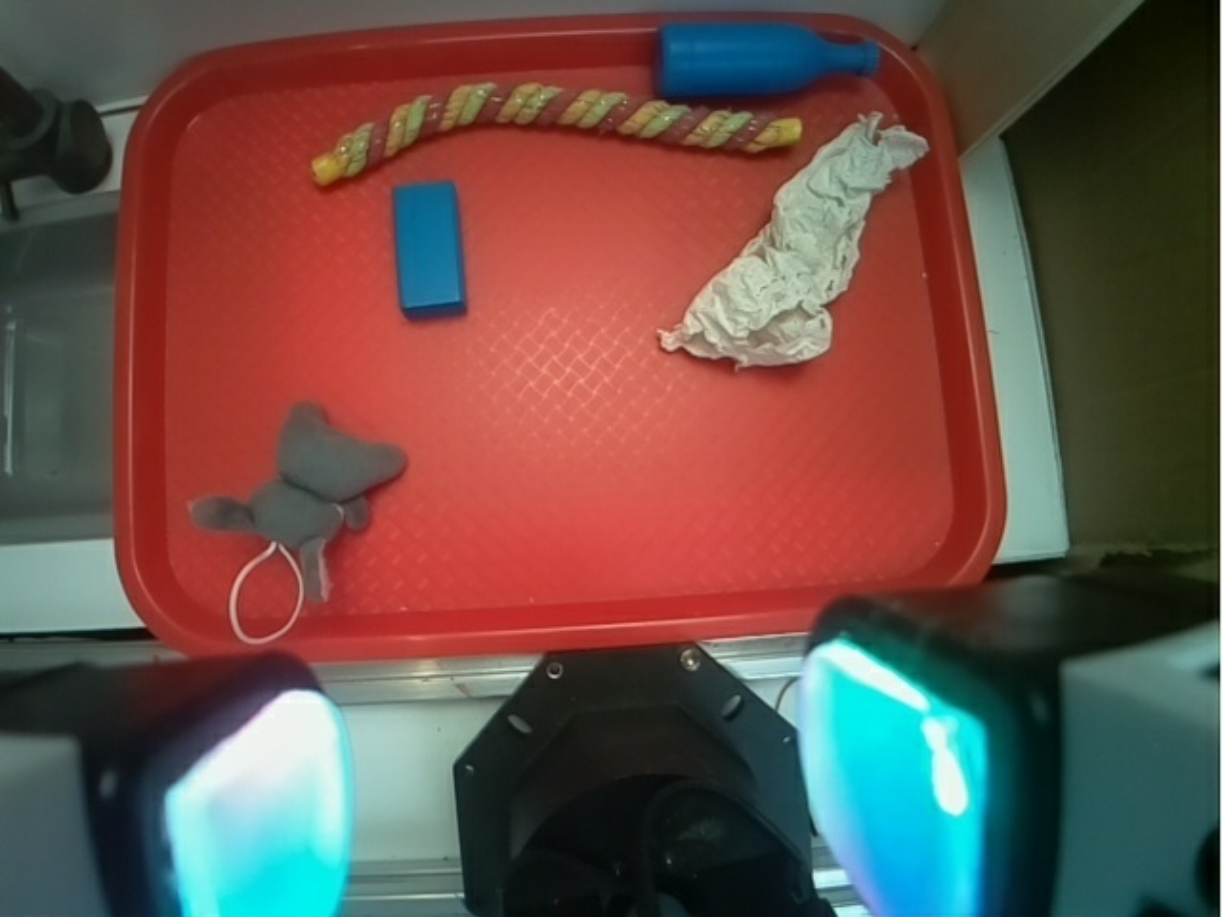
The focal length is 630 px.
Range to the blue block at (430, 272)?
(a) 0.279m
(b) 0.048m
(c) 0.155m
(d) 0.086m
a
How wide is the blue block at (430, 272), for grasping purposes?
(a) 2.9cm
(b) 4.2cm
a
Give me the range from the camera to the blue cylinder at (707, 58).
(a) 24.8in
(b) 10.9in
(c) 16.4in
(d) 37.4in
b
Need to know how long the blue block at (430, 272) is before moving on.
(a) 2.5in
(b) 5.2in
a
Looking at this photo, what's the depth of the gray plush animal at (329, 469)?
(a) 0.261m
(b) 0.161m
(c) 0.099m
a
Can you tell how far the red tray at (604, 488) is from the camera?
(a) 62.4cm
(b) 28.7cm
b
